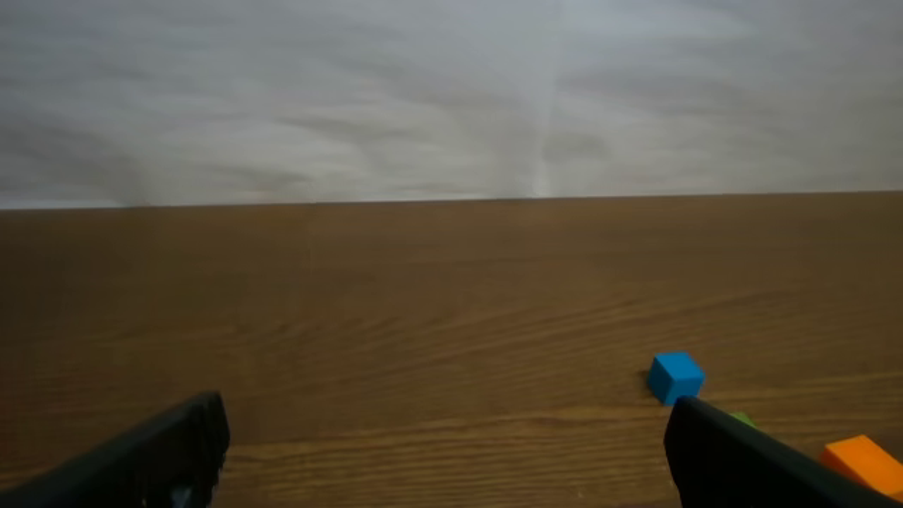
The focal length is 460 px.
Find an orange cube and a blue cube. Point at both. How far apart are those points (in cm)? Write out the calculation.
Orange cube: pixel (862, 462), depth ≈ 21.5 cm
Blue cube: pixel (677, 377), depth ≈ 33.0 cm
Gap in the image plane ≈ 2.9 cm
Depth gap = 33.0 - 21.5 = 11.5 cm
Total distance = √(gap in the image plane² + depth gap²) = √(2.9² + 11.5²) = 11.9 cm
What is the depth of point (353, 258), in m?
0.504
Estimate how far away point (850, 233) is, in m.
0.628
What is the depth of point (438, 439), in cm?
30.3
